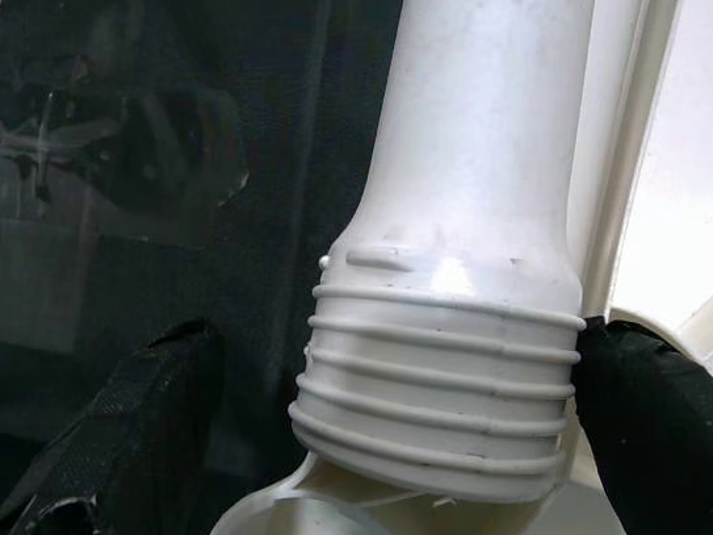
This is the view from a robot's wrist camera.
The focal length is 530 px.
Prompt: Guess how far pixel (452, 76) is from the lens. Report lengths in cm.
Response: Around 9.8 cm.

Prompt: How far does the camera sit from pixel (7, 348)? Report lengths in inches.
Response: Around 7.0 in.

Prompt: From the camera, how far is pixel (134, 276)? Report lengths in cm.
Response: Around 16.8 cm.

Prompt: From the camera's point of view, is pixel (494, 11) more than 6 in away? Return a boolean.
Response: False

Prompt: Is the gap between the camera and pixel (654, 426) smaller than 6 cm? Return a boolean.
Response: False

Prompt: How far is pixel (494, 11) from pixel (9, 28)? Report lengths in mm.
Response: Around 185 mm.

